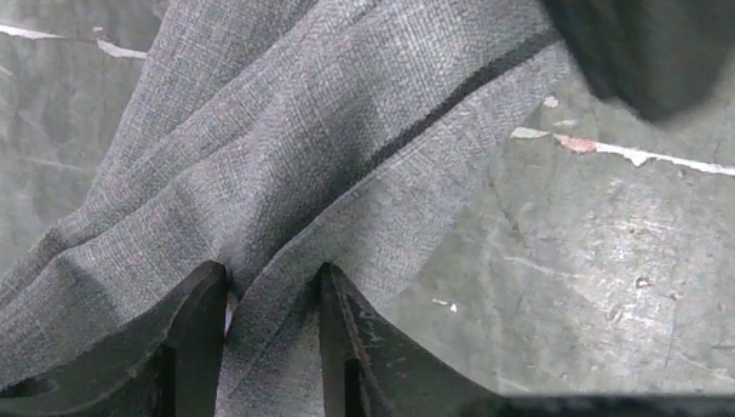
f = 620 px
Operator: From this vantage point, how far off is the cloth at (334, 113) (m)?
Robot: I'd say 0.137 m.
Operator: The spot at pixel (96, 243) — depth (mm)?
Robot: Approximately 148 mm.
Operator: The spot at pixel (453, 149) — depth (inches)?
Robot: Close to 5.6 in.
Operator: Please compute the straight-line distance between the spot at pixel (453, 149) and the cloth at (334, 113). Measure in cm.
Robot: ~2.8 cm
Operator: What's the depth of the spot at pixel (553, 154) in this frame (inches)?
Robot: It's about 6.4 in away.
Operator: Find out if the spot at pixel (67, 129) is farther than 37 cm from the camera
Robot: no
